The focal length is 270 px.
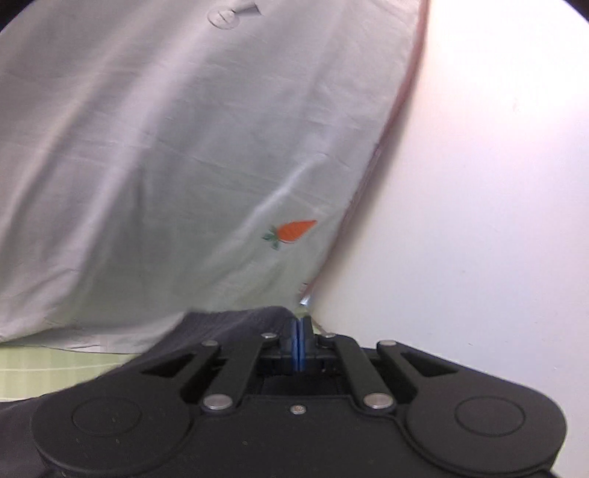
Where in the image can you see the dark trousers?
(228,324)

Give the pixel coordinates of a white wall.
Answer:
[478,183]

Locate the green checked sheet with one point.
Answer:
(55, 363)

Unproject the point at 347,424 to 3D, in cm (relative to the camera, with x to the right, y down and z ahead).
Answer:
(1.0, 3.5, 4.8)

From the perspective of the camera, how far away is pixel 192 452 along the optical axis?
3.7 centimetres

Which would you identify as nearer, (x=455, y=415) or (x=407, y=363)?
(x=455, y=415)

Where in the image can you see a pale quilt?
[165,146]

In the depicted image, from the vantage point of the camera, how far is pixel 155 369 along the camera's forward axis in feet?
0.226

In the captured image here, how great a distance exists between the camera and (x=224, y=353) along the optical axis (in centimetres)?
8.4

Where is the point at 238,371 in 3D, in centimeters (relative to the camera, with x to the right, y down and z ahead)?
(-1.7, 3.2, 6.8)

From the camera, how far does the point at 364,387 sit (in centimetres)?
6.0

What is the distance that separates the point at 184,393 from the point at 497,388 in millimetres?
80

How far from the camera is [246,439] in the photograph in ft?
0.141

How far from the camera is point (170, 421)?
0.146ft

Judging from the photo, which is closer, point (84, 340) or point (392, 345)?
point (392, 345)

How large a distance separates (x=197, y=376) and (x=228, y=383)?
0.013 metres

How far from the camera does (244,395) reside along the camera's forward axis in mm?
58

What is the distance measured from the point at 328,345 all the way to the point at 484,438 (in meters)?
0.067

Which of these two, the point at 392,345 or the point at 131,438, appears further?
the point at 392,345

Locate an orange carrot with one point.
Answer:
(294, 231)

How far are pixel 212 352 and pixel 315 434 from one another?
0.047 meters

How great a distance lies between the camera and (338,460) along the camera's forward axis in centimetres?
3.8
